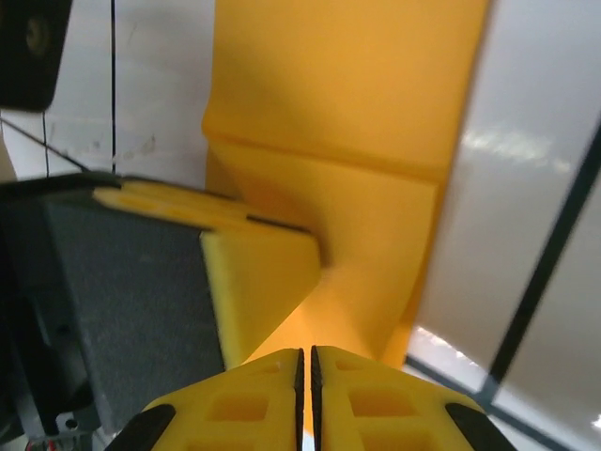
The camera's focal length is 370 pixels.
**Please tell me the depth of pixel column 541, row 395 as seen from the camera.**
8.8 cm

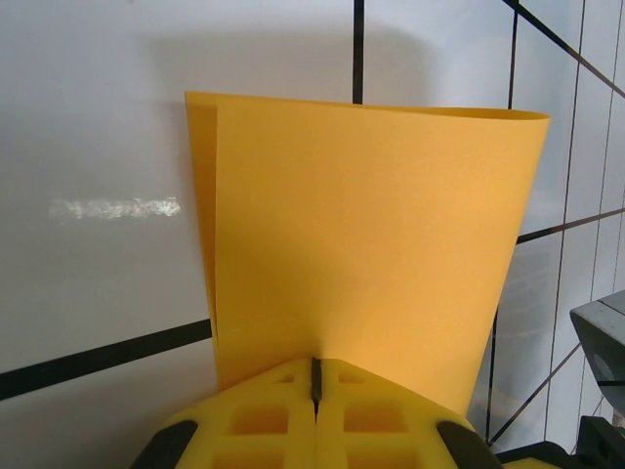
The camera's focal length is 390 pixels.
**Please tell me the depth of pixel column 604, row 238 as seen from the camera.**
32.7 cm

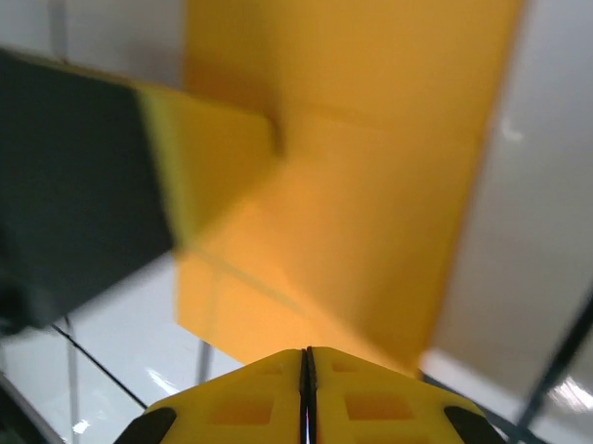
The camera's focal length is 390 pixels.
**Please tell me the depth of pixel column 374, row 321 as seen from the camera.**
10.7 cm

